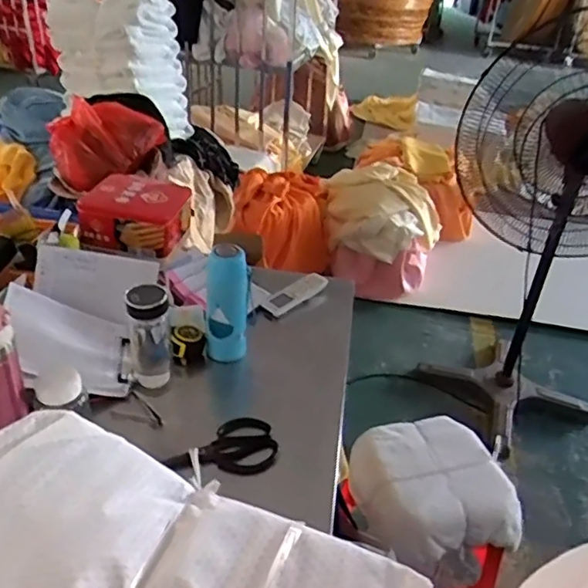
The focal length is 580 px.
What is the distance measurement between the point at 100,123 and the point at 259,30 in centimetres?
143.7

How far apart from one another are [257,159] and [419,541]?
6.356ft

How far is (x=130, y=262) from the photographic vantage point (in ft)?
3.436

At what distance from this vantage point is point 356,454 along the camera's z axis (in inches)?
55.07

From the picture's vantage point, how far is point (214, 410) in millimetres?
1010

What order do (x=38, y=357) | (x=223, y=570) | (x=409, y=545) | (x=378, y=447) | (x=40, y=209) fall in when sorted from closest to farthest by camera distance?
(x=223, y=570) → (x=38, y=357) → (x=409, y=545) → (x=378, y=447) → (x=40, y=209)

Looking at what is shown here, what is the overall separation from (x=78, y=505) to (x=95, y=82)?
153.5cm

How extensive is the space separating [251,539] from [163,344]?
434mm

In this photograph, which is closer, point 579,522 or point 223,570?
point 223,570

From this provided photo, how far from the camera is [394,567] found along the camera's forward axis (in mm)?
566

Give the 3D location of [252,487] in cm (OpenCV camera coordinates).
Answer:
(-7.6, 35.7, 107.2)

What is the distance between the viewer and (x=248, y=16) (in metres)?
2.572

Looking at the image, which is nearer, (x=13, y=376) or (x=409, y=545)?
(x=13, y=376)

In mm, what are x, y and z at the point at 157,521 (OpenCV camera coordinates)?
(-139, 231, 591)

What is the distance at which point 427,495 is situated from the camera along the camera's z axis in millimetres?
1247

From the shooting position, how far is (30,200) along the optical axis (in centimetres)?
163.6

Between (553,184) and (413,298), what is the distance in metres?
0.904

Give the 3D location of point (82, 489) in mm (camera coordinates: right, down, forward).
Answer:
(-210, 194, 577)

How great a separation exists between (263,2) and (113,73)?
106.5 centimetres

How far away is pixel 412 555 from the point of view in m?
1.150

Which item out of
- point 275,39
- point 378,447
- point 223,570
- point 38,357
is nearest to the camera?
point 223,570

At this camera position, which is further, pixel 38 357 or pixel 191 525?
pixel 38 357

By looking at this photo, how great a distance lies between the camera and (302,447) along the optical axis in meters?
1.068
